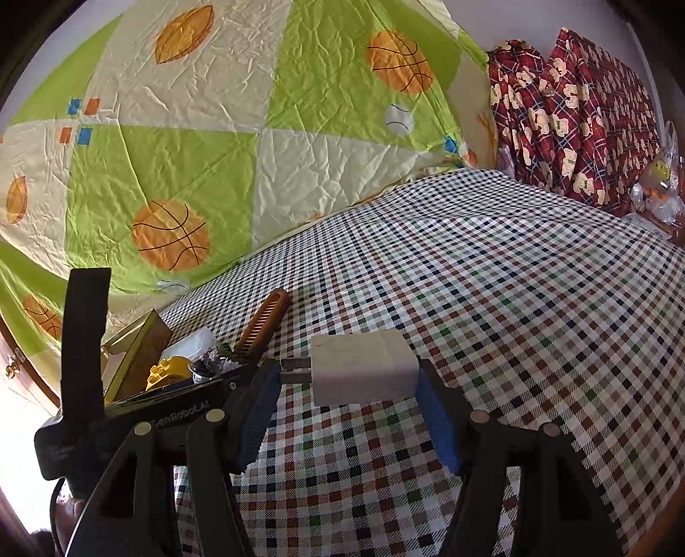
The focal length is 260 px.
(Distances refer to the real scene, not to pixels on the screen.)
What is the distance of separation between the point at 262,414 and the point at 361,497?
71 mm

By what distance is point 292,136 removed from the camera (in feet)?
1.288

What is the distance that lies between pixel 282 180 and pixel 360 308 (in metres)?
0.309

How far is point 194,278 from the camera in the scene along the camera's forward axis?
1.539 ft

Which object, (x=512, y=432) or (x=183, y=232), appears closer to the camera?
(x=512, y=432)

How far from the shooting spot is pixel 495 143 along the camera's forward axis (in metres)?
0.500

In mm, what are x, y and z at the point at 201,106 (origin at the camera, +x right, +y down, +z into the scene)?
(-251, -326, 318)

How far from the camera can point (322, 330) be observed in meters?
0.232

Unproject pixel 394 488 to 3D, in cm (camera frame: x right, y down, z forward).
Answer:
(2.4, 9.4, 10.2)

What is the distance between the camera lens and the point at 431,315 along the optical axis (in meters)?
0.195

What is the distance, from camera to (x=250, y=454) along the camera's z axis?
6.7 centimetres

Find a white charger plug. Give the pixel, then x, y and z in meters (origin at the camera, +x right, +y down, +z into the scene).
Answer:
[364,372], at (0.008, 0.032, 0.104)

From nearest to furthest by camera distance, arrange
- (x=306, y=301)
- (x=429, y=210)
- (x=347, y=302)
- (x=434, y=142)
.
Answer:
(x=347, y=302) → (x=306, y=301) → (x=429, y=210) → (x=434, y=142)

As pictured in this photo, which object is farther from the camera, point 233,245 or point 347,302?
point 233,245

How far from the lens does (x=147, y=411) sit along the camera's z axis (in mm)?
87

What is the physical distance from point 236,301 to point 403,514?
33.9 centimetres

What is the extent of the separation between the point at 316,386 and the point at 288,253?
13.80 inches

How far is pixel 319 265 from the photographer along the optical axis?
348 mm
